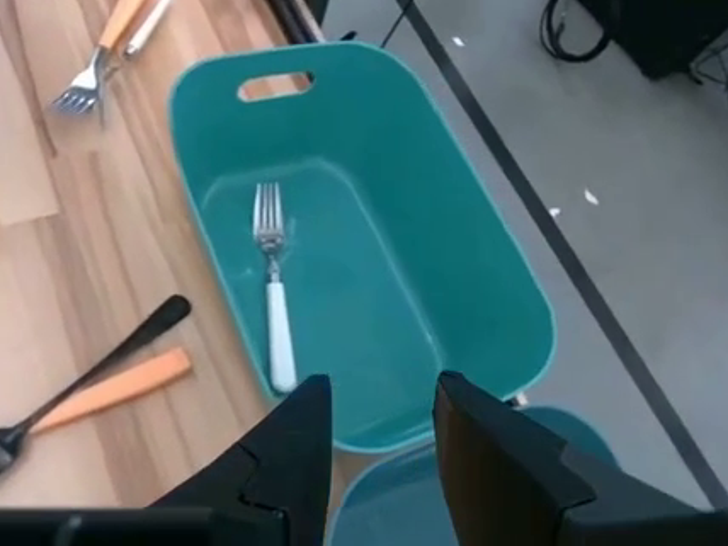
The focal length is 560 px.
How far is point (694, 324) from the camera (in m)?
1.716
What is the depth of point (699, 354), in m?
1.671
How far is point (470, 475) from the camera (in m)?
0.085
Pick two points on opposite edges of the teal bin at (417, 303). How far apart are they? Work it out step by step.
True size ~ 20.4 cm
Edge pixels: (227, 294), (472, 169)
Size in the image = sqrt((472 - 227)**2 + (294 - 169)**2) = 275 px
